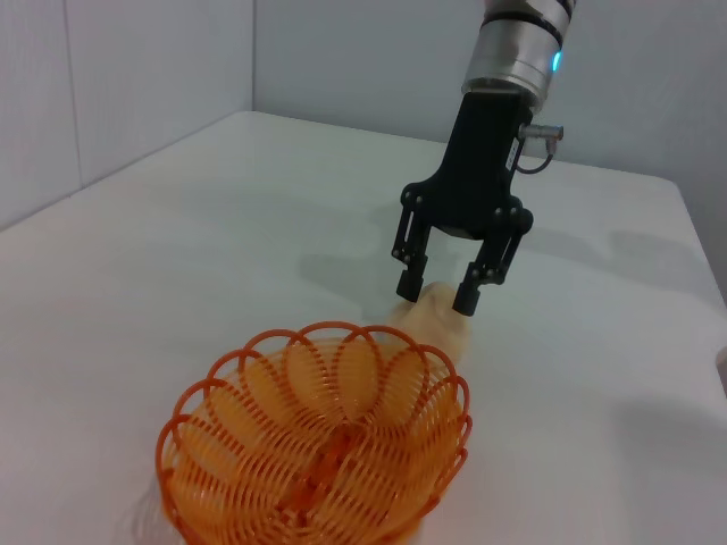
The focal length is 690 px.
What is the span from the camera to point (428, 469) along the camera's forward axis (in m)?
0.353

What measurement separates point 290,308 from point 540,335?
0.627 feet

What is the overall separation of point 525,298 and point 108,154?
0.427 metres

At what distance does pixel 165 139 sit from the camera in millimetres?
790

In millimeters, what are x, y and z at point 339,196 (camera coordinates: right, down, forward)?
(-18, -83, 731)

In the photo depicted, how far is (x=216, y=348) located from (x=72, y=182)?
28.3 centimetres

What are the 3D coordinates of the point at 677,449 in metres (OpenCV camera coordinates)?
(0.198, 0.107, 0.431)

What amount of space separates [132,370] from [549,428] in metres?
0.265

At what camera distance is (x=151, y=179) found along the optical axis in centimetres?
71.7

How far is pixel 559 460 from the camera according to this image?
0.411m

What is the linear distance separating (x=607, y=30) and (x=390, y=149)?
0.972 ft

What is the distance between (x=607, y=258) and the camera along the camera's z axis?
664mm

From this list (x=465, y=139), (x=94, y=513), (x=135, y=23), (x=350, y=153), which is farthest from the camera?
(x=350, y=153)

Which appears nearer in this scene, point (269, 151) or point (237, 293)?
point (237, 293)

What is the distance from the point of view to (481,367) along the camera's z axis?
482mm

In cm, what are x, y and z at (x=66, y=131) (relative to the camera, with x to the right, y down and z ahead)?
(-25.9, -13.0, 62.6)

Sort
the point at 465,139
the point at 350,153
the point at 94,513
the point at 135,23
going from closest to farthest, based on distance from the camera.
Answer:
the point at 94,513
the point at 465,139
the point at 135,23
the point at 350,153

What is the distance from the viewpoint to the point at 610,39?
0.850m

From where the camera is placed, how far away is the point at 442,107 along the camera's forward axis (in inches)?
36.34

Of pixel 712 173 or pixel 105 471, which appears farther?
pixel 712 173

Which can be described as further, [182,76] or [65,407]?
[182,76]

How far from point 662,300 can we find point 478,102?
0.277 meters

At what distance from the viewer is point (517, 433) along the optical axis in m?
0.427
